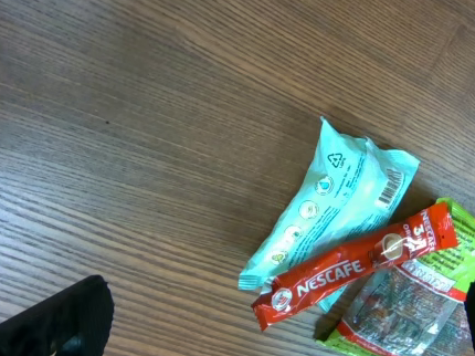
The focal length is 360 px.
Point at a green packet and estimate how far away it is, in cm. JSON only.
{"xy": [402, 327], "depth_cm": 28.9}
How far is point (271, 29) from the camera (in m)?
0.219
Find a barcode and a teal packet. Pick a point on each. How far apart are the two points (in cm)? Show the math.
Barcode: pixel (394, 176), depth ≈ 24.1 cm
Teal packet: pixel (346, 201), depth ≈ 22.9 cm
Difference across the image ≈ 3.8 cm
Depth difference = 24.1 - 22.9 = 1.2 cm
Total distance = sqrt(difference across the image^2 + depth difference^2) = sqrt(3.8^2 + 1.2^2) = 4.0 cm
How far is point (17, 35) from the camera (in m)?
0.190
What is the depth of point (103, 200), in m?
0.226
